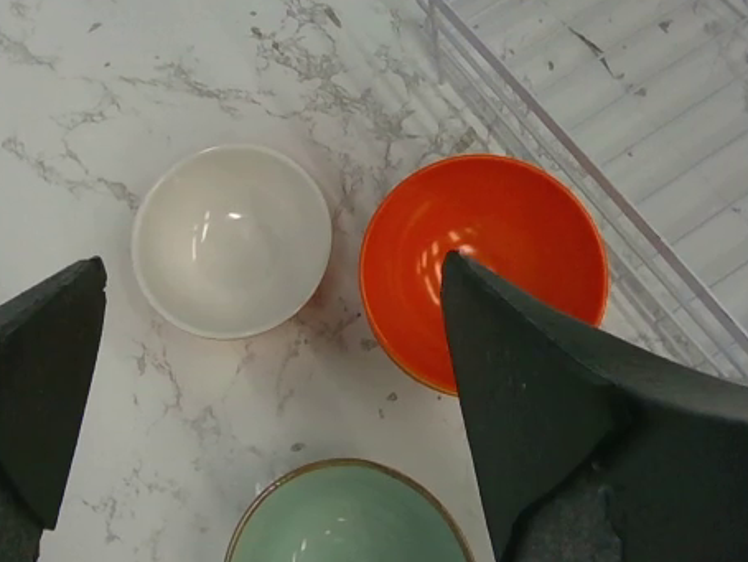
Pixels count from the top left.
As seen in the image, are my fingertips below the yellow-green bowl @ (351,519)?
No
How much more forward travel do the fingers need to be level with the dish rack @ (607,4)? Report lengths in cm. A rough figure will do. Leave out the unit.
31
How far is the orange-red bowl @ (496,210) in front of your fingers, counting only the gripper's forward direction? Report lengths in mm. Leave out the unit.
117
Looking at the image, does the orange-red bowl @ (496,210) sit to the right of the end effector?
Yes
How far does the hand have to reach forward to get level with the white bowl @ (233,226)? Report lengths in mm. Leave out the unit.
164
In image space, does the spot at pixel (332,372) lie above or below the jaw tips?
Below
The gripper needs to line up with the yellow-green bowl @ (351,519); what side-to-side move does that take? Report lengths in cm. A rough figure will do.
4 right
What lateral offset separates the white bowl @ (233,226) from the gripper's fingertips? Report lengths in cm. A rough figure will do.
3 left
